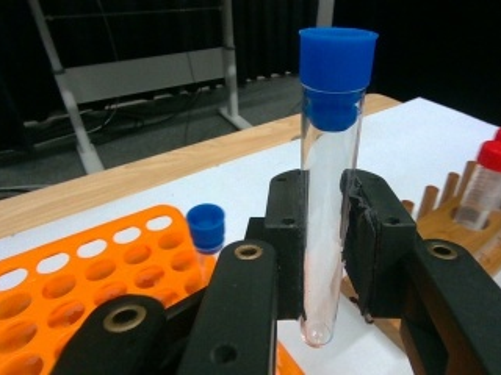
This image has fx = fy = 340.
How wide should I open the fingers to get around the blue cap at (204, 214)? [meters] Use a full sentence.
The width across the blue cap at (204, 214) works out to 0.014 metres.
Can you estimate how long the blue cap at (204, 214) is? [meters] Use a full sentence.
The estimated length of the blue cap at (204, 214) is 0.022 metres.
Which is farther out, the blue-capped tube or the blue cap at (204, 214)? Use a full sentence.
Between the blue-capped tube and the blue cap at (204, 214), the one lying at greater depth is the blue cap.
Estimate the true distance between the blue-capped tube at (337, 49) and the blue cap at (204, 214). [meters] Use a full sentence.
The Euclidean distance from the blue-capped tube at (337, 49) to the blue cap at (204, 214) measures 0.110 metres.
